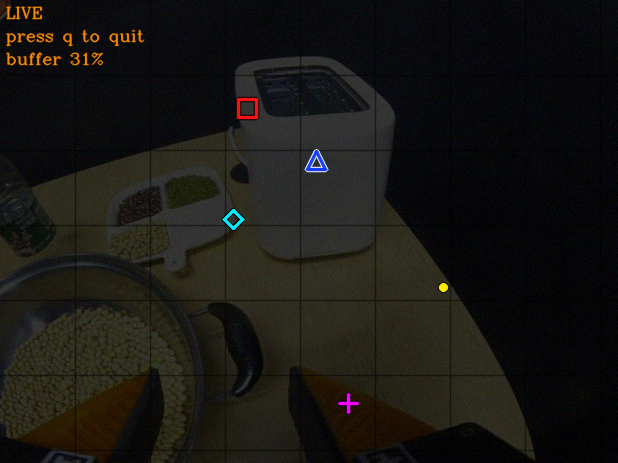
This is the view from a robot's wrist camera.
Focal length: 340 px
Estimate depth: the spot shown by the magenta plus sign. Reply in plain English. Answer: That's 109 millimetres.
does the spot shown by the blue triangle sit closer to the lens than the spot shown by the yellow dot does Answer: Yes.
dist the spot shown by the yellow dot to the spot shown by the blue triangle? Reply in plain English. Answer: Looks like 185 millimetres.
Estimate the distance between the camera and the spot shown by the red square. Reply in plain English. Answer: Close to 256 millimetres.
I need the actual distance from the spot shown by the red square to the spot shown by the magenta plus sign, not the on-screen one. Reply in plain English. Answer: About 245 millimetres apart.
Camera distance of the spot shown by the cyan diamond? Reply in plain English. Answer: It's roughly 371 millimetres from the lens.
